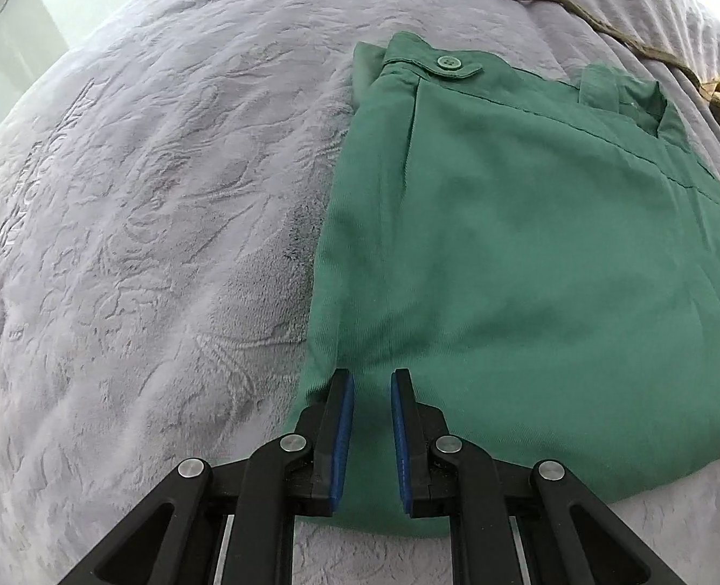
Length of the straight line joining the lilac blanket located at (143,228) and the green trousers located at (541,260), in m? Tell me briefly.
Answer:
It's about 0.19 m.
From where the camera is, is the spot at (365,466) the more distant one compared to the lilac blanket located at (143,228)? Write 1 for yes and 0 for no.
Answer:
0
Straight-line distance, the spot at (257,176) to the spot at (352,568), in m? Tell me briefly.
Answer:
It's about 0.17 m.
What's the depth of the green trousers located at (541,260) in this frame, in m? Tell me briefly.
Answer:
It's roughly 0.13 m from the lens.
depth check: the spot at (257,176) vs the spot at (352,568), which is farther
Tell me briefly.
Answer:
My answer is the spot at (257,176).
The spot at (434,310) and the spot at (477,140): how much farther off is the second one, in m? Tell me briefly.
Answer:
Looks like 0.02 m.
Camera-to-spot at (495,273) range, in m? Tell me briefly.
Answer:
I'd estimate 0.13 m.
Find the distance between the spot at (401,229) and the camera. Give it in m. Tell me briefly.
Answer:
Approximately 0.13 m.
